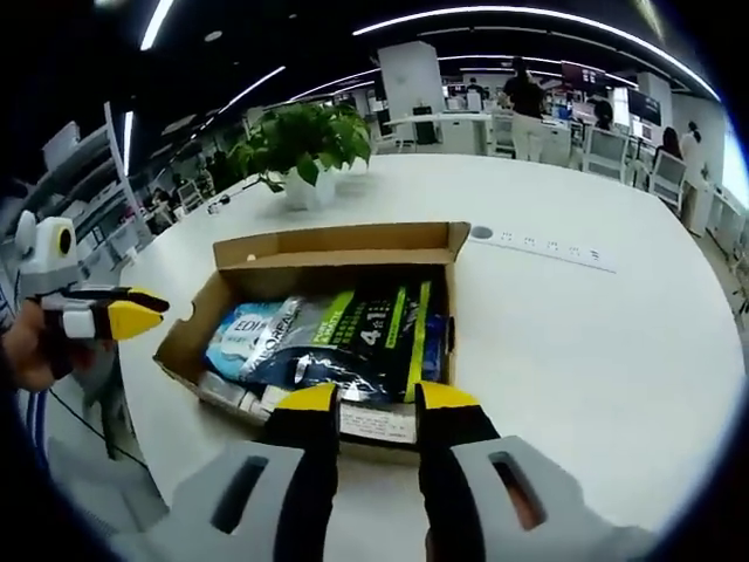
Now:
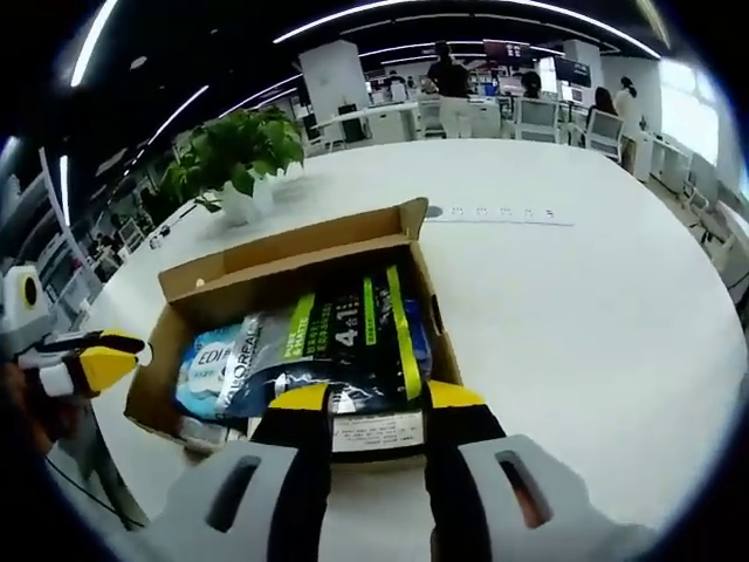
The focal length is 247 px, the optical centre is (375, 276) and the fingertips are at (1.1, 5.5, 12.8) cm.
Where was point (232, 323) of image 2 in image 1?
[274, 300]
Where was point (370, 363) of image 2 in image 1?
[383, 364]
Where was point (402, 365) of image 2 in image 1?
[408, 372]
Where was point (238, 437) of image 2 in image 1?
[252, 401]
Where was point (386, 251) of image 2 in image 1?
[424, 266]
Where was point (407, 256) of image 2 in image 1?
[442, 276]
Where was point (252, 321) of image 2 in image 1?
[292, 302]
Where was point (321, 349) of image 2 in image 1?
[345, 341]
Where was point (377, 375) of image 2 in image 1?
[386, 375]
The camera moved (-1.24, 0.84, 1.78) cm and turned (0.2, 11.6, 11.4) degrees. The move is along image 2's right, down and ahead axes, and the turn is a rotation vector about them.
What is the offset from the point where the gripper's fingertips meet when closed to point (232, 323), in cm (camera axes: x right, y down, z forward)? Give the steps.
Match in image 1: (274, 300)
Lens distortion: too large to triangulate
Depth by eye ≈ 23.9 cm
Right of the camera ≈ -16.0 cm
Down from the camera ≈ 5.2 cm
Offset = (right, down, depth) − fingertips = (-16.0, 5.2, 23.9) − (1.1, 5.5, 12.8) = (-17.1, -0.3, 11.1) cm
Between the fingers? no
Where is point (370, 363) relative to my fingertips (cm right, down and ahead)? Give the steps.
Match in image 1: (383, 364)
Lens distortion: small
Without the rotation = (383, 364) rotated by (-0.2, -11.6, -11.4) degrees = (351, 367)
Disparity in x = 351 − 370 = -19 px
Pixels from centre = 351 − 375 = -24 px
Depth = (focal length × move right − pixels from centre × move ahead) ÷ disparity = (247 × (-1.24) − (-24) × 1.78) ÷ (-19) = (-306.28 − (-42.72)) ÷ (-19) = -263.56 ÷ (-19) = 13.9 cm
Right of the camera ≈ -0.3 cm
Down from the camera ≈ 5.1 cm
Offset = (right, down, depth) − fingertips = (-0.3, 5.1, 13.9) − (1.1, 5.5, 12.8) = (-1.4, -0.4, 1.1) cm
Between the fingers? maybe
